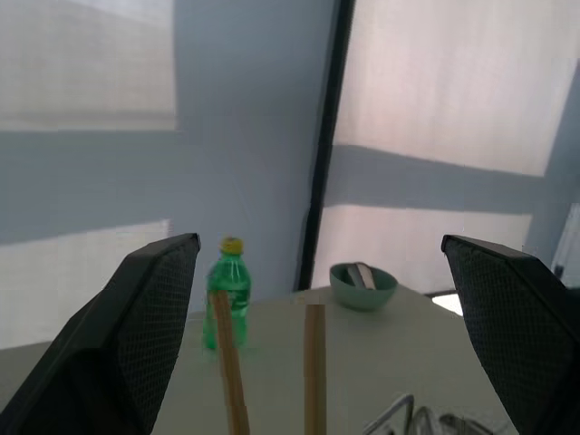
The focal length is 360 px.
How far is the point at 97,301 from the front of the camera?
0.213 feet

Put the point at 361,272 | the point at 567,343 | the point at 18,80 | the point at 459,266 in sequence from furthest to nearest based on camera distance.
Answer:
the point at 361,272 → the point at 18,80 → the point at 459,266 → the point at 567,343

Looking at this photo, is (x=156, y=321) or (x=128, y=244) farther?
(x=128, y=244)

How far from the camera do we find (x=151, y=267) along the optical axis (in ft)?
0.239

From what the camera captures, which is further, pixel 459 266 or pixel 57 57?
pixel 57 57

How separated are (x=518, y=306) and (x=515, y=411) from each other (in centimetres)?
2.2

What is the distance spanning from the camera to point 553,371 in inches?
2.45

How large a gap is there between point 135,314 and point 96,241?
29.69 inches

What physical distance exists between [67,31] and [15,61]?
9.6 centimetres

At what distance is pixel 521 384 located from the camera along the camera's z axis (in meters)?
0.070

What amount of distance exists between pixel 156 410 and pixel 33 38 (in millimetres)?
725

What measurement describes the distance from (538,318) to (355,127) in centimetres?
98.3

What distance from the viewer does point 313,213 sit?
40.07 inches

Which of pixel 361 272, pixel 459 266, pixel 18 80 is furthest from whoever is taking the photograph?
pixel 361 272

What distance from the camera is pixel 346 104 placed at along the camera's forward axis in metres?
0.963

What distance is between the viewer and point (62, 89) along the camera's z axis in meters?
0.622

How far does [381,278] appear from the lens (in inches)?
30.87

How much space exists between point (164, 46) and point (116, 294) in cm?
75.6

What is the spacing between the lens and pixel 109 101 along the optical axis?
667 mm

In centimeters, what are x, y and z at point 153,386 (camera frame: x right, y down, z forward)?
(-2.7, 3.4, 7.1)

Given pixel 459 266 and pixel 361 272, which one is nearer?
pixel 459 266

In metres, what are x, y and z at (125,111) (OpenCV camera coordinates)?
(-0.315, -0.208, 0.688)

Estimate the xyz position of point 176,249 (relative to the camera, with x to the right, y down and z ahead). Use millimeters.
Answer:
(-27, 7, 87)
